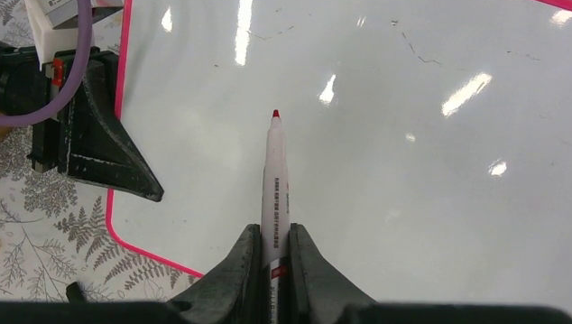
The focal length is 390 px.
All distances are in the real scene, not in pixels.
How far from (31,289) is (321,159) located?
314 millimetres

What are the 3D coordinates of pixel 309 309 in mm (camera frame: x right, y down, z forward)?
(4, 28, 72)

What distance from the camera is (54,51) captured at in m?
0.282

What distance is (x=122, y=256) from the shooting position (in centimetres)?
38.6

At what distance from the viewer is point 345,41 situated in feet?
0.865

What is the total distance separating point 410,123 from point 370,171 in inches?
1.76

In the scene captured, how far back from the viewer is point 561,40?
0.240 meters

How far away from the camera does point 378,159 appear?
0.938 ft

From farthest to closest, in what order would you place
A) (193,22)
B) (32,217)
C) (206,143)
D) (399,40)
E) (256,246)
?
(32,217)
(206,143)
(193,22)
(399,40)
(256,246)

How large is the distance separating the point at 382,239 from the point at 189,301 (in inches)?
10.00

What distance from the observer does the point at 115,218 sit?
0.361m

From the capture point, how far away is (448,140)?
10.69 inches

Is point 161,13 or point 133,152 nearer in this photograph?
point 161,13

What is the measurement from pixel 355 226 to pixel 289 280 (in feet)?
0.681

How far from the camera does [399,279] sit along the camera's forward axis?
318 millimetres

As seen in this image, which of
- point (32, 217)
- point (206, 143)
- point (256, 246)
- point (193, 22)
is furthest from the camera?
point (32, 217)

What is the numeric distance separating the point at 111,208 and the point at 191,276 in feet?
0.338

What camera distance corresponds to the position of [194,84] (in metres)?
0.296

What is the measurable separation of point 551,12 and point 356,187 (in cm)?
16.0

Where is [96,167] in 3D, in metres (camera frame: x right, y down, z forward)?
(-0.159, 0.005, 0.323)

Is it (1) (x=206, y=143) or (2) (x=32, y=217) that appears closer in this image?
(1) (x=206, y=143)

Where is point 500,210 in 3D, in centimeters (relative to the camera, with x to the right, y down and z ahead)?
(15.4, 3.5, 28.1)

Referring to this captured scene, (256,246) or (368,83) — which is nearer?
(256,246)
